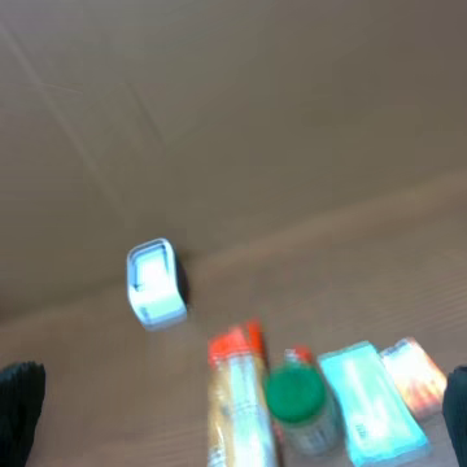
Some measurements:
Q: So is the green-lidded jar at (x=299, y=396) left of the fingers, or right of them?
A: Right, judging by the image.
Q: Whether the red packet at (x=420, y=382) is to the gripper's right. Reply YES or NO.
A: YES
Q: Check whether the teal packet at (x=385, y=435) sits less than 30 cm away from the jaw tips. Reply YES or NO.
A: NO
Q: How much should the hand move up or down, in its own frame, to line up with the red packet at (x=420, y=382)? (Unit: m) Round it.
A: The gripper's vertical error to the red packet at (x=420, y=382), expressed in its own frame, is 0.27 m down.
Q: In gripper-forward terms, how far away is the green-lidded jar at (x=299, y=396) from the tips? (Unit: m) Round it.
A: Approx. 0.25 m.
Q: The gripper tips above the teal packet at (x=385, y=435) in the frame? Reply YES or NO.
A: YES.
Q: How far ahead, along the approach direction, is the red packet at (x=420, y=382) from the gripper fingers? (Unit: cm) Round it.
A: Something like 28 cm.
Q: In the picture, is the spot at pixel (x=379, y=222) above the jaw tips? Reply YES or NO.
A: YES.
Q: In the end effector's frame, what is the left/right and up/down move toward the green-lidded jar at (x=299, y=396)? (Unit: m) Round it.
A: It's 0.05 m to the right and 0.26 m down.
